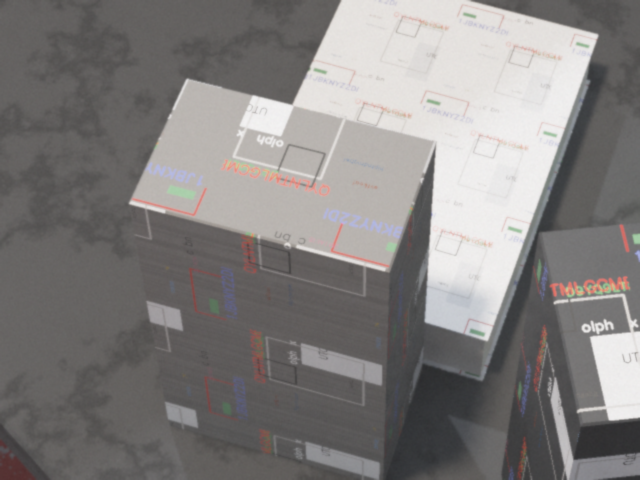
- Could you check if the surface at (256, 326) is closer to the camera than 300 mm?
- no
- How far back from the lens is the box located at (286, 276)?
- Estimated at 638 mm.
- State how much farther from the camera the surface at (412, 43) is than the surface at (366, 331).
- 191 mm, approximately.
